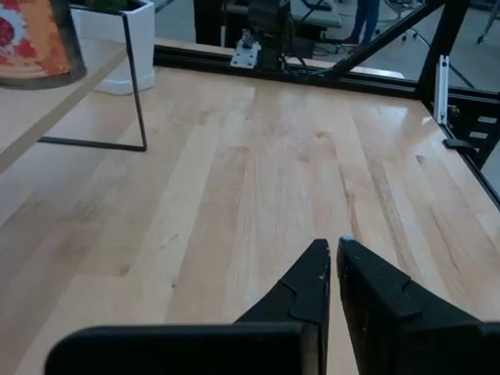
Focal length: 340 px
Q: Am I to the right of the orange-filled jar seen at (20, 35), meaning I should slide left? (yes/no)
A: yes
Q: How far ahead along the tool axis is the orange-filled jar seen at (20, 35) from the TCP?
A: about 17.9 cm
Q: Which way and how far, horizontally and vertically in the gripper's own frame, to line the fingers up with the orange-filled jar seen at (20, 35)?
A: left 22.2 cm, up 7.9 cm
